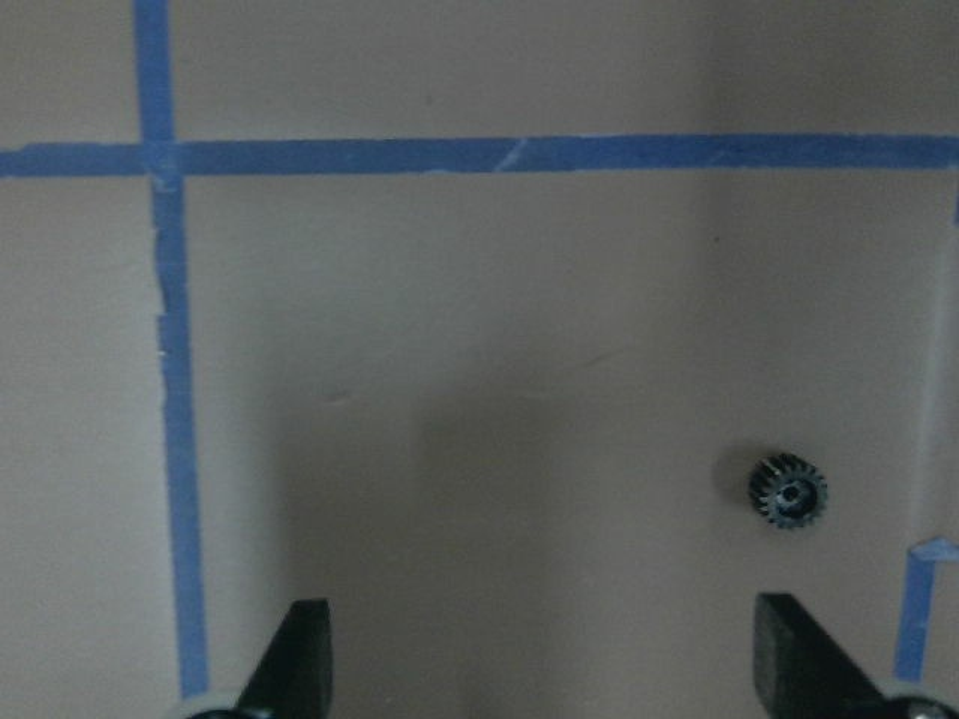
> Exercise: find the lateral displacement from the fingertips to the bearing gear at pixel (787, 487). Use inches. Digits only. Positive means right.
3.2
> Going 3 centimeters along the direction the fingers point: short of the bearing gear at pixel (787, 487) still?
yes
